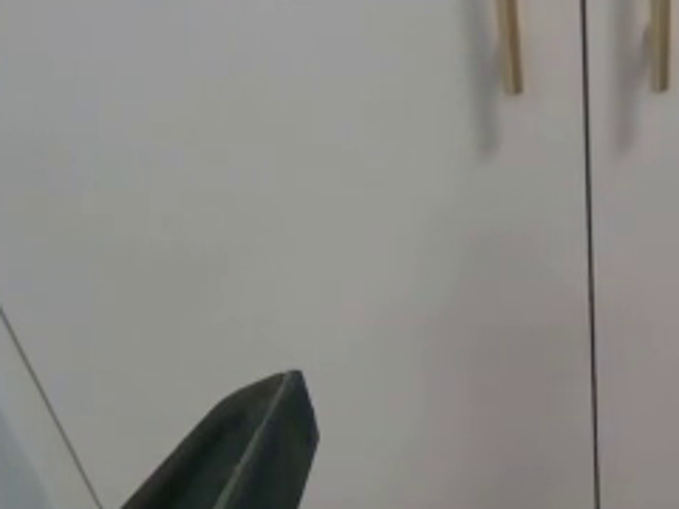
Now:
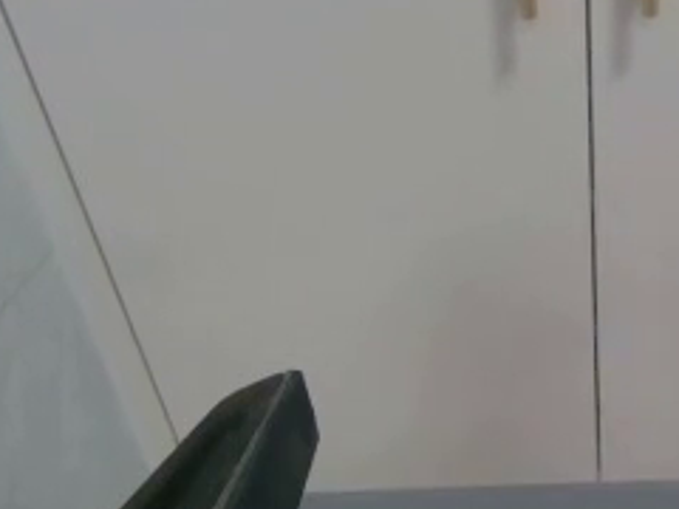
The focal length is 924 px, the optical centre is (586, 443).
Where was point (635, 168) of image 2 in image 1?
[642, 255]
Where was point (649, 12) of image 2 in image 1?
[658, 86]
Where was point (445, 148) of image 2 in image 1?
[419, 235]
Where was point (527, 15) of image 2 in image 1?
[512, 91]
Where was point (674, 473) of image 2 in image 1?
out of view
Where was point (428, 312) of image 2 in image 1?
[403, 412]
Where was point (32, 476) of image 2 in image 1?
out of view
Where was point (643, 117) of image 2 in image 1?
[652, 199]
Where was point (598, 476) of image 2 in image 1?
out of view
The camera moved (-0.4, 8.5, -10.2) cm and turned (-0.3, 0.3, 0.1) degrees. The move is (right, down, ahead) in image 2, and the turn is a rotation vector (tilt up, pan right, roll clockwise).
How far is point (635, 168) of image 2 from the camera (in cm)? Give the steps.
In image 1: (642, 255)
Lens distortion: small
Without the rotation = (642, 255) rotated by (0.3, -0.3, -0.1) degrees = (637, 250)
Parallax in y = 250 − 168 = 82 px
Pixels from centre = 250 − 443 = -193 px
Depth = (focal length × move down − pixels from centre × move ahead) ÷ parallax = (924 × 8.5 − (-193) × (-10.2)) ÷ 82 = (7854 − 1968.6) ÷ 82 = 5885.4 ÷ 82 = 71.8 cm
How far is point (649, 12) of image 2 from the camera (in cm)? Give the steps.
In image 1: (658, 86)
Lens distortion: small
Without the rotation = (658, 86) rotated by (0.3, -0.3, -0.1) degrees = (653, 80)
Parallax in y = 80 − 12 = 68 px
Pixels from centre = 80 − 443 = -363 px
Depth = (focal length × move down − pixels from centre × move ahead) ÷ parallax = (924 × 8.5 − (-363) × (-10.2)) ÷ 68 = (7854 − 3702.6) ÷ 68 = 4151.4 ÷ 68 = 61.0 cm
